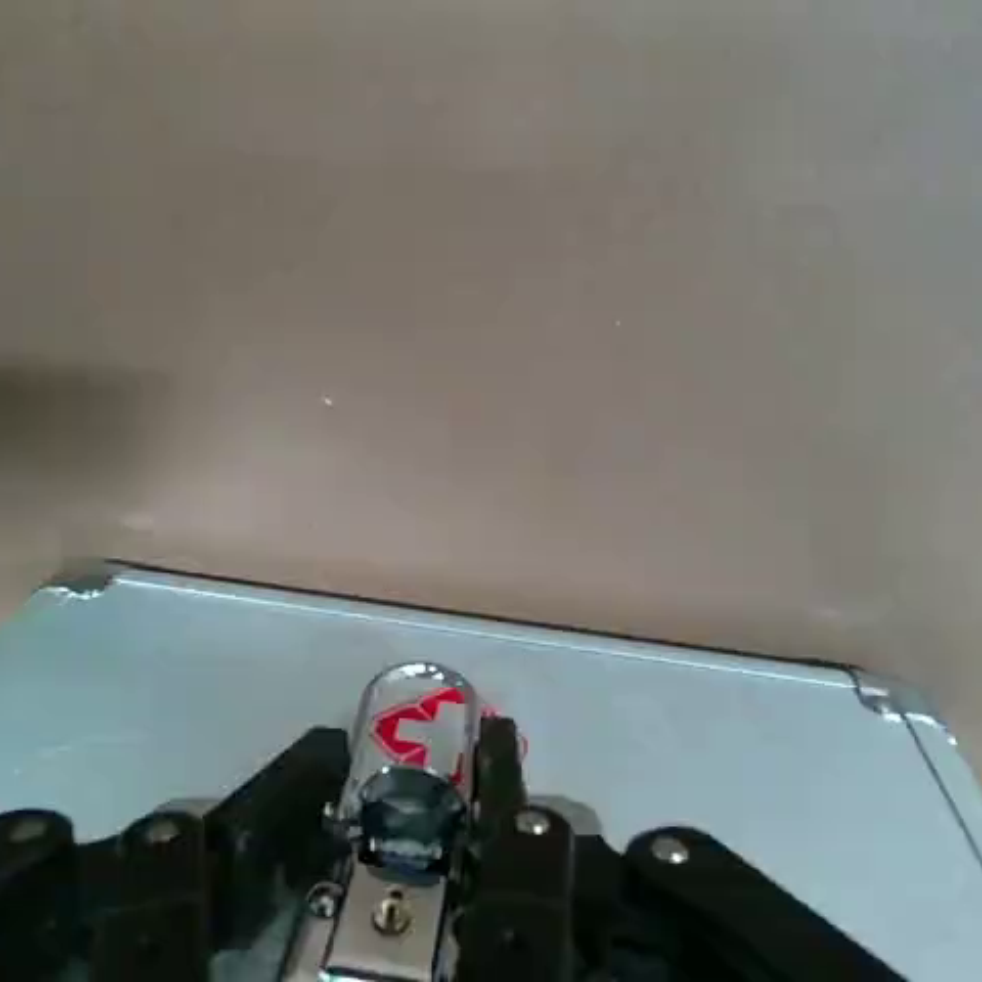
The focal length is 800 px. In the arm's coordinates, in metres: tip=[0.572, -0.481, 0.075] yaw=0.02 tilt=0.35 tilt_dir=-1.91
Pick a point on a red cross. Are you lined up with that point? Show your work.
Red cross: pixel (416, 731)
Going straight down, the gripper lands at: (413, 745)
Gap right in the image ≈ 0.000 m
Gap up in the image ≈ 0.001 m
Image right, in the arm's axes = (cos(yaw), sin(yaw)) = (cos(0.02), sin(0.02)) = (1.000, 0.020)
Image up, in the arm's axes = (-sin(yaw), cos(yaw)) = (-0.020, 1.000)
Move = gap right × image right + gap up × image up = 0.000 × (1.000, 0.020) + 0.001 × (-0.020, 1.000) = (0.000, 0.001) m
New position = tip + move = (0.572, -0.481) + (0.000, 0.001) = (0.572, -0.480) m
Distance to move = √(0.000² + 0.001²) = 0.001 m
Lined up (within 0.02 m)? 0.001 < 0.02, so yes
